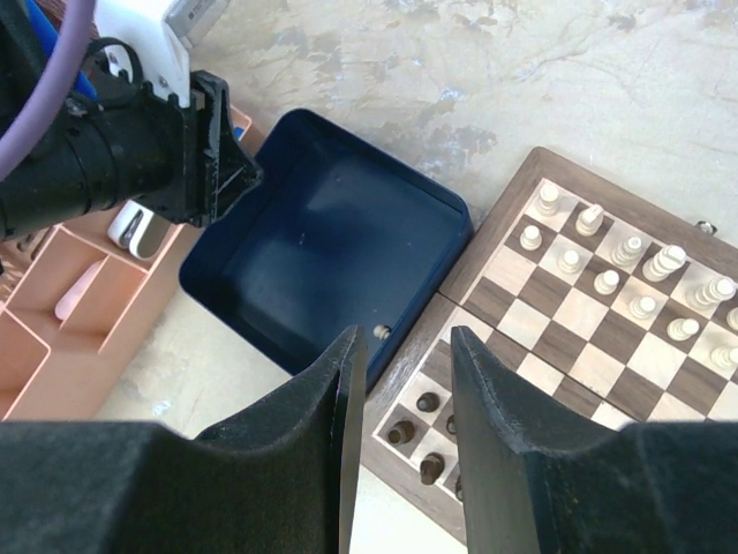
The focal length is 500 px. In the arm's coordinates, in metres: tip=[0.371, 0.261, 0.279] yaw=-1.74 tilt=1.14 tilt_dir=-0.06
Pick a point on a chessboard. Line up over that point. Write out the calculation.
Chessboard: at (642, 320)
Where the gripper would land: (486, 378)
Offset right in the picture ≈ 0.117 m
Offset up in the picture ≈ 0.039 m
Picture right, in the arm's axes = (cos(yaw), sin(yaw)) = (cos(-1.74), sin(-1.74)) = (-0.168, -0.986)
Picture up, in the arm's axes = (-sin(yaw), cos(yaw)) = (0.986, -0.168)
Move = offset right × picture right + offset up × picture up = 0.117 × (-0.168, -0.986) + 0.039 × (0.986, -0.168) = (0.019, -0.122) m
Target = tip + move = (0.371, 0.261) + (0.019, -0.122) = (0.390, 0.139) m
Distance to move = √(0.019² + (-0.122)²) = 0.123 m
Lined up already (within 0.02 m)? 0.123 ≥ 0.02, so no
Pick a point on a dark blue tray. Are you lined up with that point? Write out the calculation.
Dark blue tray: at (333, 248)
Where the gripper would land: (486, 378)
Offset right in the picture ≈ -0.129 m
Offset up in the picture ≈ 0.115 m
Picture right, in the arm's axes = (cos(yaw), sin(yaw)) = (cos(-1.74), sin(-1.74)) = (-0.168, -0.986)
Picture up, in the arm's axes = (-sin(yaw), cos(yaw)) = (0.986, -0.168)
Move = offset right × picture right + offset up × picture up = -0.129 × (-0.168, -0.986) + 0.115 × (0.986, -0.168) = (0.135, 0.108) m
Target = tip + move = (0.371, 0.261) + (0.135, 0.108) = (0.506, 0.369) m
Distance to move = √(0.135² + 0.108²) = 0.173 m
Lined up (within 0.02 m)? 0.173 ≥ 0.02, so no
